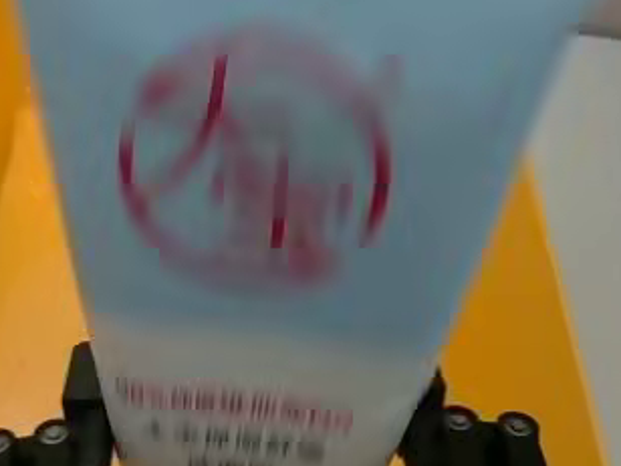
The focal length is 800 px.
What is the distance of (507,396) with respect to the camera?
0.23m

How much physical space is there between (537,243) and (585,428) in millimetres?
56

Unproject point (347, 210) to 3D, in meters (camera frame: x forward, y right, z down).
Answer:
(0.091, 0.004, -0.002)

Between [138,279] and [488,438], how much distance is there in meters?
0.09

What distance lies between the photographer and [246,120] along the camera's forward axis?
84 millimetres

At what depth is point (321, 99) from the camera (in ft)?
0.27

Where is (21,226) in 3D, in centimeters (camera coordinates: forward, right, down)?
(33.0, -12.4, -0.3)

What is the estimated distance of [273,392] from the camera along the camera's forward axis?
118mm

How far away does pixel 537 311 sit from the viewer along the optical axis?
223mm

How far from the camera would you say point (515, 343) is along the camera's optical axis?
231 millimetres

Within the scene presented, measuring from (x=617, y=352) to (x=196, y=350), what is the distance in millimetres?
268

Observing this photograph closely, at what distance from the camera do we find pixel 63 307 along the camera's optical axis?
31.2cm

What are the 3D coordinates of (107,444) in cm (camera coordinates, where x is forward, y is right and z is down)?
(14.3, -3.8, 3.9)

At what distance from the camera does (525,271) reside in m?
0.23

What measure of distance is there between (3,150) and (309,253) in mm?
282

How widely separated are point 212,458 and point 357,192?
2.56 inches

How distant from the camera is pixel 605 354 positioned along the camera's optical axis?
0.34m
